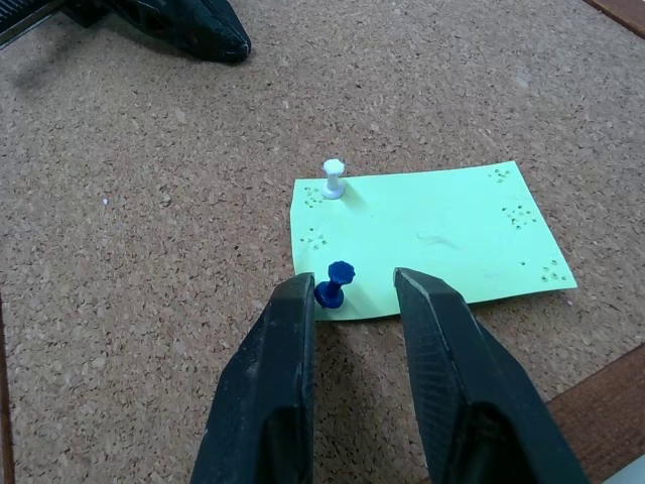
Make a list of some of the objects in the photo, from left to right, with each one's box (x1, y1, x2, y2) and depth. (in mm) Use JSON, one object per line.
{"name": "cork board", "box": [0, 0, 645, 484], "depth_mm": 136}
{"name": "green paper note", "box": [291, 161, 576, 320], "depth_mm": 122}
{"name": "blue push pin", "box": [314, 261, 355, 309], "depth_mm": 108}
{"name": "white push pin", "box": [322, 158, 345, 200], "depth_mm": 129}

